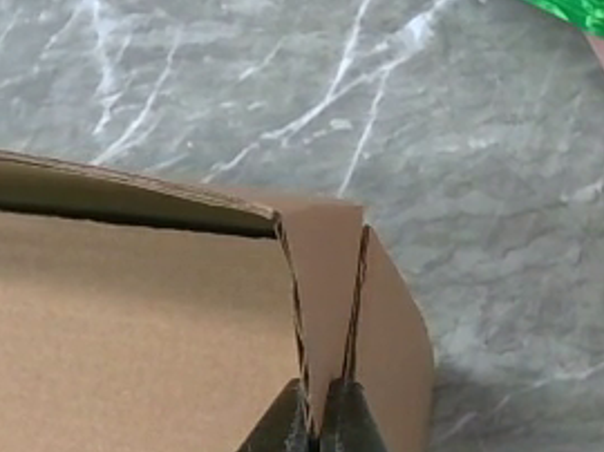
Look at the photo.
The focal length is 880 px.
1. Estimate the real-world distance between the point at <432, 332> and the point at <206, 27>. No need to be exact.
18 centimetres
2. How much farther from the viewer is the point at <50, 19> than the point at <148, 343>? No need to be exact.
It's 27 centimetres farther away.
3. Which is closest to the camera between the point at <260, 388> and the point at <432, 332>?
Closer: the point at <260, 388>
4. what is distance of the point at <513, 253> to the camera
No need to be exact.
Estimated at 34 centimetres.
5. Are the camera and the point at <206, 27> separated by more than 92 centimetres? Reply YES or NO.
NO
